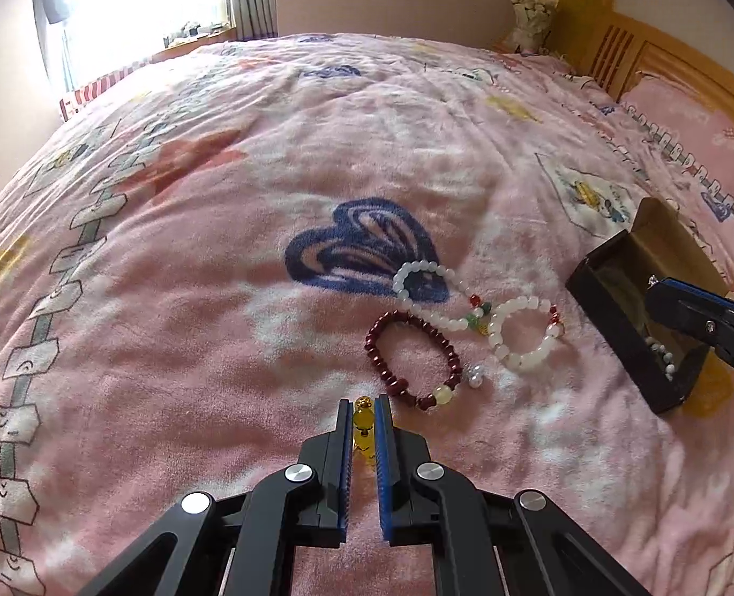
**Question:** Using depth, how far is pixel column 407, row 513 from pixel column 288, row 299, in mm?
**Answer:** ~180 mm

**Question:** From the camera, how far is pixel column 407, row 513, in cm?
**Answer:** Maybe 6.3 cm.

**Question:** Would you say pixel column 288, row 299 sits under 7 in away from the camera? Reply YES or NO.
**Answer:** NO

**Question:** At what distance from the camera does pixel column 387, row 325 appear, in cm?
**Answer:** Close to 22.2 cm.

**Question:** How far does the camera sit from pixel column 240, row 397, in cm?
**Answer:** About 18.1 cm from the camera.

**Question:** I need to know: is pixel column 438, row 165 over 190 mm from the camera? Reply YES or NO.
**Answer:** YES

